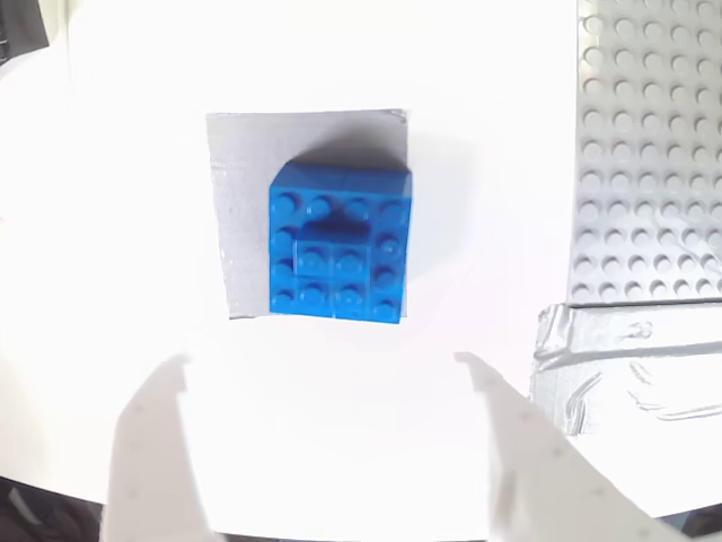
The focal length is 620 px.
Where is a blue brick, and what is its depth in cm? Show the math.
Position in the image: (336, 219)
Endpoints: (330, 316), (343, 167)
Span in the image = √((343 - 330)² + (316 - 167)²) = 150 px
True span ≈ 3.6 cm
Depth = focal length × true span / span in the image = 620 × 3.6 / 150 = 14.9 cm
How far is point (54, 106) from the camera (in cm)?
15.0
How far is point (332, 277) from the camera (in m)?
0.14
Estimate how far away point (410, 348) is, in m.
0.17
